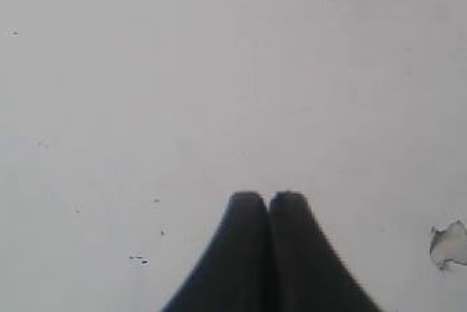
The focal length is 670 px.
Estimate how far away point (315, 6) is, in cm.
43.7
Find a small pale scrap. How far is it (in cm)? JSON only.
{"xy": [453, 243], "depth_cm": 29.4}
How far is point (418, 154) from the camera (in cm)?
33.4
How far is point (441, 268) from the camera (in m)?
0.29
